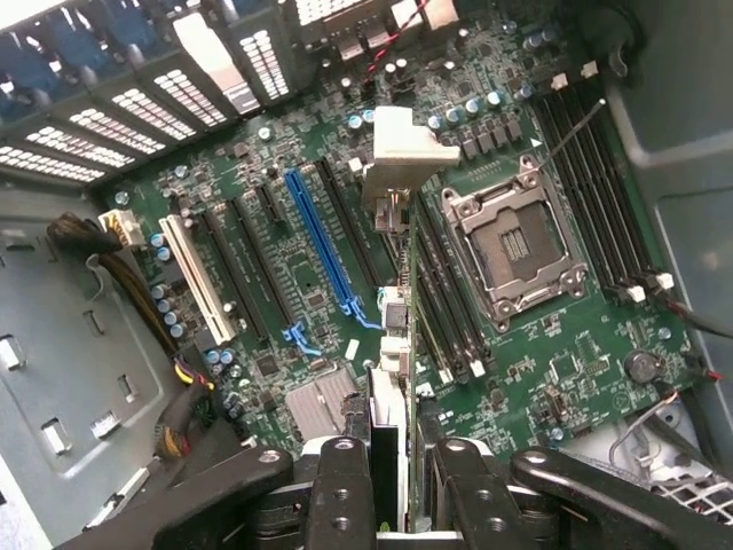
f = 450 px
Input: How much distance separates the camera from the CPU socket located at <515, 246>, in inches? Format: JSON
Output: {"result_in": 11.7}
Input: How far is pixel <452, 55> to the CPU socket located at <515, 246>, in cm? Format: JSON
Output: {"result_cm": 13.0}
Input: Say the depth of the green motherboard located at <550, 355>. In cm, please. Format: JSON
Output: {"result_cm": 30.6}
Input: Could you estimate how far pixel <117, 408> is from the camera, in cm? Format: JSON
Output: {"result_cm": 22.4}
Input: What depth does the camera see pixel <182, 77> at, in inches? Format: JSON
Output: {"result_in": 7.9}
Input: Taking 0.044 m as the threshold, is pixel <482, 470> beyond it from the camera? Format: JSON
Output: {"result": true}
